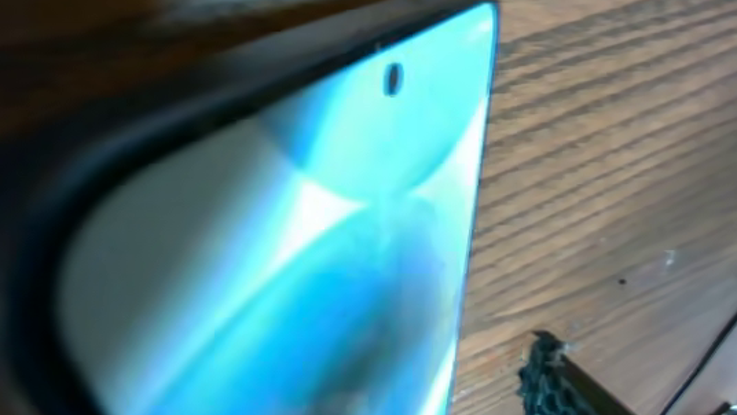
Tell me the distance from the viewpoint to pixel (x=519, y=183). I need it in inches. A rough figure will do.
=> 4
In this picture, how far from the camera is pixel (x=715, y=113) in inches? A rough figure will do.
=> 5
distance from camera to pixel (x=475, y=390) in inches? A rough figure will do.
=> 6
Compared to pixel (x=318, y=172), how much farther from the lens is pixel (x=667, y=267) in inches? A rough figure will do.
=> 5
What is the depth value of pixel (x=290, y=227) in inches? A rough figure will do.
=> 3
